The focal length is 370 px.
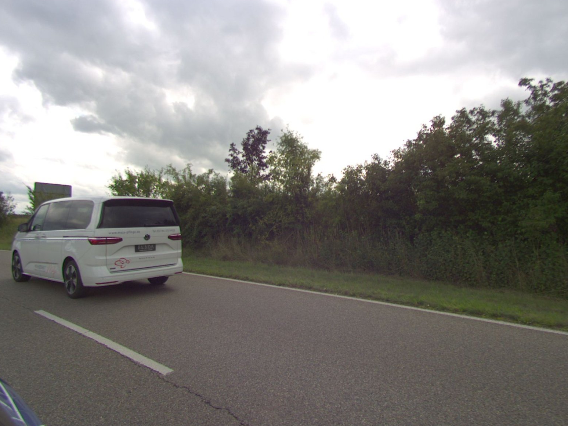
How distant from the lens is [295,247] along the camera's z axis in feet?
39.5

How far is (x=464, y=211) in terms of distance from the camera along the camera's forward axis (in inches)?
371

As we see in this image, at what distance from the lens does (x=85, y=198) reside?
22.6 ft

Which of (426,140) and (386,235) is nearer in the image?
(426,140)

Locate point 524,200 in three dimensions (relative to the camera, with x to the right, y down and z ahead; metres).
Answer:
(5.68, -0.29, 8.45)

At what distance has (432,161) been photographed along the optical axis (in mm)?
9457

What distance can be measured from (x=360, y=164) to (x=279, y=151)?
2995 millimetres

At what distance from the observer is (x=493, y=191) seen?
824 centimetres

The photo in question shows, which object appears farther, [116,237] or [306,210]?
[306,210]

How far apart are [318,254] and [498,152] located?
17.9ft

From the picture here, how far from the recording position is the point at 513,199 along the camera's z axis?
8.49m

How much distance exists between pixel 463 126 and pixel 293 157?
528 cm

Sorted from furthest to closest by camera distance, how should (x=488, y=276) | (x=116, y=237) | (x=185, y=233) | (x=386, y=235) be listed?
1. (x=386, y=235)
2. (x=488, y=276)
3. (x=185, y=233)
4. (x=116, y=237)

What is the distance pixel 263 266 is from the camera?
11088mm

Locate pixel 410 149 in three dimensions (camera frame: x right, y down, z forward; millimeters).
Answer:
(3789, -1851, 10826)

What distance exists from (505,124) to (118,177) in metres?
16.7

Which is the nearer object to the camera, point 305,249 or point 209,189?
point 305,249

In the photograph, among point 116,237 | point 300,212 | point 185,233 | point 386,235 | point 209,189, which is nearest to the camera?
point 116,237

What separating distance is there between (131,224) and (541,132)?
367 inches

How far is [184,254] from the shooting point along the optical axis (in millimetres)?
6499

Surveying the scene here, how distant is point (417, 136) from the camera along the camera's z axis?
1065cm

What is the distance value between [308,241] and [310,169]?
249cm

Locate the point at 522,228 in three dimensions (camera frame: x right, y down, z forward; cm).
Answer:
(531, 33, 797)
